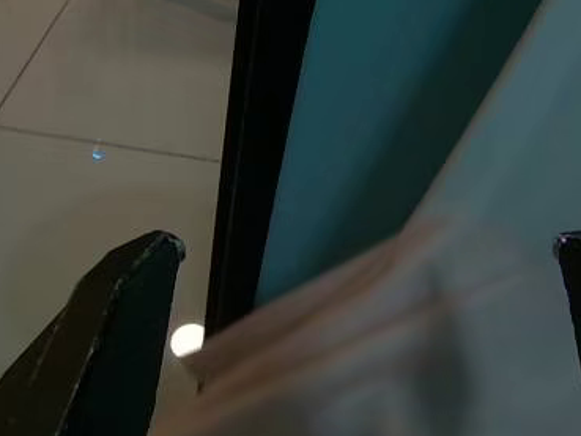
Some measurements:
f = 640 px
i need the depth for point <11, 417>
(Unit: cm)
7.0 cm.
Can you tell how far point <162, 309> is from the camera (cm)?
10.3 cm.
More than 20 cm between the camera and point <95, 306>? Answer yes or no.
No.
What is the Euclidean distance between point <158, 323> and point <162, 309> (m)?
0.003 m.
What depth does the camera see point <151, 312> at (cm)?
9.6 cm.
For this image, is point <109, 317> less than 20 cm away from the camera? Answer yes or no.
Yes.
